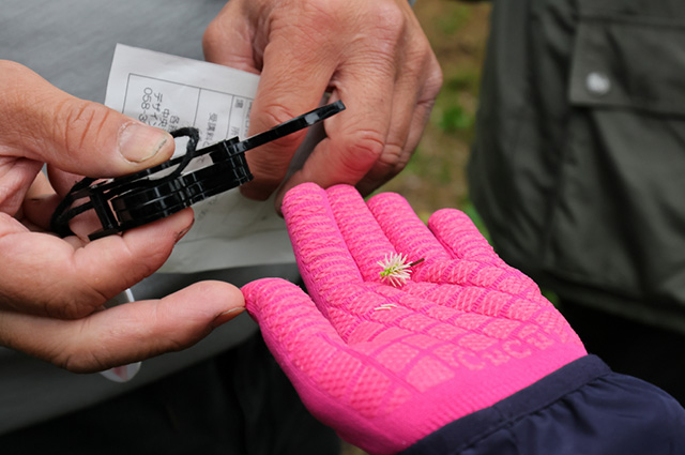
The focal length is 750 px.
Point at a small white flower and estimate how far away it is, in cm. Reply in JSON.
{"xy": [396, 269], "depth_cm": 26.6}
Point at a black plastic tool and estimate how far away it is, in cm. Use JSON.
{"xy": [172, 180], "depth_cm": 23.4}
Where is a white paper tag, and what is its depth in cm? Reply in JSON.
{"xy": [216, 123], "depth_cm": 29.4}
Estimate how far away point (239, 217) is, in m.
0.31
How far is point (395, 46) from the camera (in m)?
0.30
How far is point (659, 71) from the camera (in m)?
0.35
